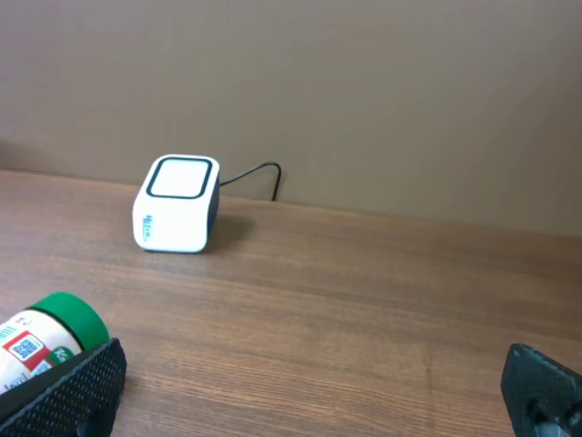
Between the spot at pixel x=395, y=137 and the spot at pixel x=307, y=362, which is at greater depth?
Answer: The spot at pixel x=395, y=137, it's more distant.
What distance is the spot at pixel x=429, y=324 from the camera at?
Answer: About 39.1 cm from the camera.
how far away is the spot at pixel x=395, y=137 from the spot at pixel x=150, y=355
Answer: Approximately 42.6 cm.
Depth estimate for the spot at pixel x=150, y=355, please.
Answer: Its depth is about 34.3 cm.
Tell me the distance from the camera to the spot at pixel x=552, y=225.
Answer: Its depth is about 58.4 cm.
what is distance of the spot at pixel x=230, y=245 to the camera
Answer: That's 51.4 cm.
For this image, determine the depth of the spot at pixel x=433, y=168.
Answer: About 57.9 cm.
